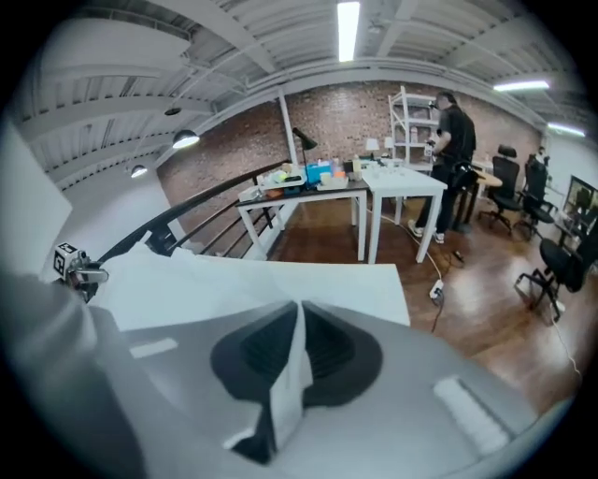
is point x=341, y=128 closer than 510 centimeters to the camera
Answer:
Yes
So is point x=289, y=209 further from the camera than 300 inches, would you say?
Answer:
No
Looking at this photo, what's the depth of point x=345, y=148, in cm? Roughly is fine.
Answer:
Somewhere near 260 centimeters.
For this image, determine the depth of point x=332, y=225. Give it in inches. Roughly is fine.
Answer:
Estimated at 80 inches.
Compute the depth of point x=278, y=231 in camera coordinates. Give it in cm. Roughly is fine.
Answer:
Maybe 217 centimeters.
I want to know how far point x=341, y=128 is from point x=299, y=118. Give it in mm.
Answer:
It comes to 896 millimeters.
